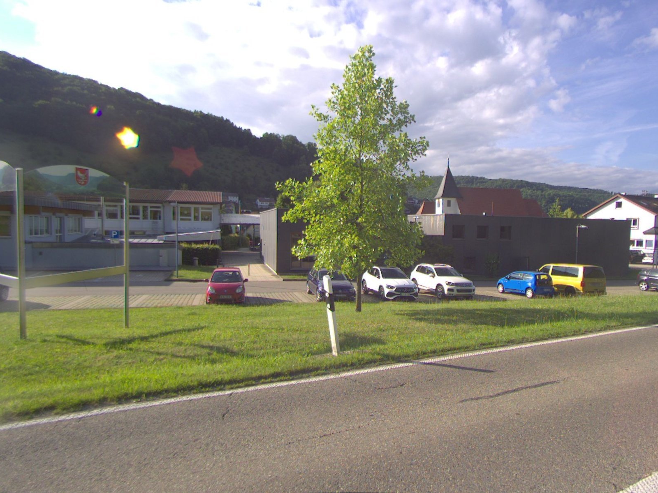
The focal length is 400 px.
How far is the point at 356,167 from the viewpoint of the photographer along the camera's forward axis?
12.1 meters

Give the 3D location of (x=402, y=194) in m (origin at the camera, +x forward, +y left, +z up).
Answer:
(13.07, -2.40, 1.64)

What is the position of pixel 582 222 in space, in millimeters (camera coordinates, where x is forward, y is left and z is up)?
(35040, -22869, 2066)

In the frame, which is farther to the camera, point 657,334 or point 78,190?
point 78,190

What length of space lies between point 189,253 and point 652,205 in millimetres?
66729

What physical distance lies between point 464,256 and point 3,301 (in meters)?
33.3

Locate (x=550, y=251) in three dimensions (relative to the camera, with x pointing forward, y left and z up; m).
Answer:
(38.20, -21.62, -0.45)

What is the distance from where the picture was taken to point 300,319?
10040mm

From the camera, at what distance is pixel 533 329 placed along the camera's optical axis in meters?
7.13

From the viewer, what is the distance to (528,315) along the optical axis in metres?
10.6

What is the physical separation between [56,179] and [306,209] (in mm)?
6475

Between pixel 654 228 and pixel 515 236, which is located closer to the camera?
pixel 515 236

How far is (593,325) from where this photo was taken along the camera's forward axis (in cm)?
776

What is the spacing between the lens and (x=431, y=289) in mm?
23759

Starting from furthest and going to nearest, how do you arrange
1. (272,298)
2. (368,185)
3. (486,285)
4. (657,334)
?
(486,285) → (272,298) → (368,185) → (657,334)

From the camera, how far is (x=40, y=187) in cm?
834

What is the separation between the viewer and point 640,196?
6307 centimetres

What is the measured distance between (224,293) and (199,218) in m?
33.8

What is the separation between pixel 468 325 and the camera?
9202 millimetres

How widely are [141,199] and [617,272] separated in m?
52.6

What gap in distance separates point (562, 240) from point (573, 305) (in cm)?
3075

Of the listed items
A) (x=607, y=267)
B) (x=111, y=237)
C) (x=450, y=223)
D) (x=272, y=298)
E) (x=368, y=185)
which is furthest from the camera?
(x=607, y=267)
